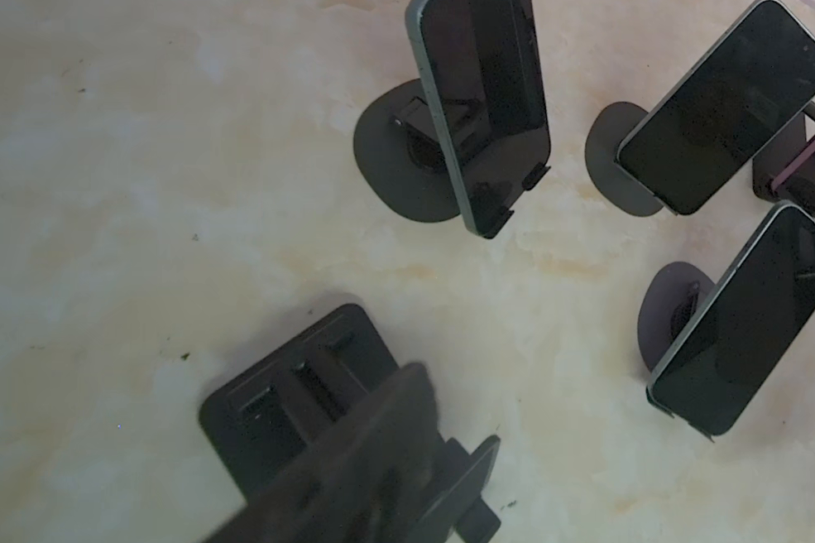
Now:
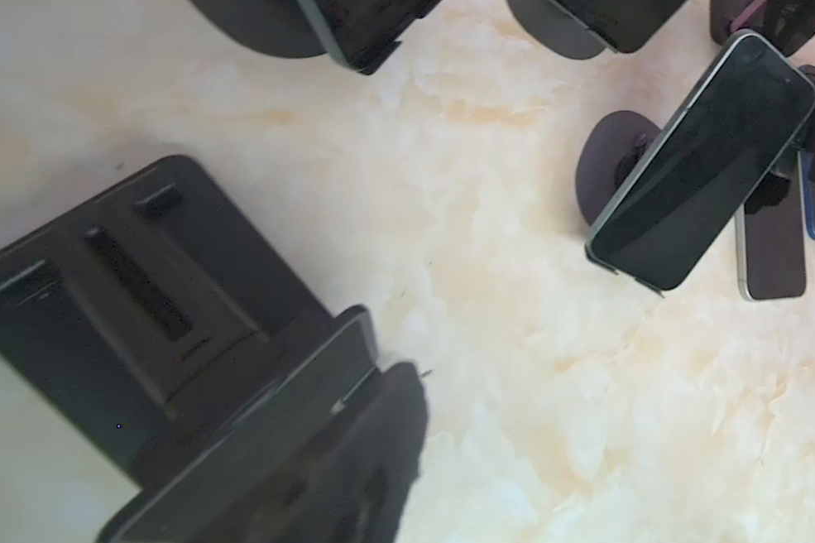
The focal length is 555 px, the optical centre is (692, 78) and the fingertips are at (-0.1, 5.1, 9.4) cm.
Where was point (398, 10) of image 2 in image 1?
[513, 185]
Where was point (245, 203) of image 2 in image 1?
[391, 343]
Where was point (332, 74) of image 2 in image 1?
[458, 236]
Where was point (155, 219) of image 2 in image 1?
[337, 356]
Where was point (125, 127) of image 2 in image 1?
[317, 280]
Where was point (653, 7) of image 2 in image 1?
[708, 180]
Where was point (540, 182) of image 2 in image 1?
[609, 328]
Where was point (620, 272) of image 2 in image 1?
[675, 416]
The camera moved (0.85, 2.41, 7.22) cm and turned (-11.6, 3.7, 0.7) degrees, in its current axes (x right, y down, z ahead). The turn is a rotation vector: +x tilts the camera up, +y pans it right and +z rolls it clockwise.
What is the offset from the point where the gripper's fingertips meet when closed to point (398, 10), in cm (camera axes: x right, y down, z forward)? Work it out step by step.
In image 1: (513, 185)
Lens distortion: small
With the camera's turn undone = (513, 185) rotated by (11.6, -3.7, -0.7) degrees = (477, 75)
Disparity in x = 477 - 398 = 79 px
Pixels from centre = 477 - 692 = -215 px
Depth = (focal length * move right - pixels from centre * move ahead) / disparity = (555 * 0.85 - (-215) * 7.22) / 79 = (471.75 - (-1552.3)) / 79 = 2024.05 / 79 = 25.6 cm
Right of the camera: about -13.5 cm
Down from the camera: about -2.9 cm
From the fingertips = (right, down, depth) - fingertips = (-13.5, -2.9, 25.6) - (-0.1, 5.1, 9.4) = (-13.4, -8.0, 16.2) cm
Would the fingertips close on that exact spot? no
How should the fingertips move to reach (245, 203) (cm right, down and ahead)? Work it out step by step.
In image 1: (391, 343)
Lens distortion: small
With the camera's turn undone = (391, 343) rotated by (11.6, -3.7, -0.7) degrees = (370, 226)
Disparity in x = 370 - 245 = 125 px
Pixels from centre = 370 - 692 = -322 px
Depth = (focal length * move right - pixels from centre * move ahead) / disparity = (555 * 0.85 - (-322) * 7.22) / 125 = (471.75 - (-2324.84)) / 125 = 2796.59 / 125 = 22.4 cm
Right of the camera: about -18.1 cm
Down from the camera: about 4.7 cm
From the fingertips = (right, down, depth) - fingertips = (-18.1, 4.7, 22.4) - (-0.1, 5.1, 9.4) = (-18.0, -0.4, 13.0) cm
Would the fingertips close on that exact spot? no
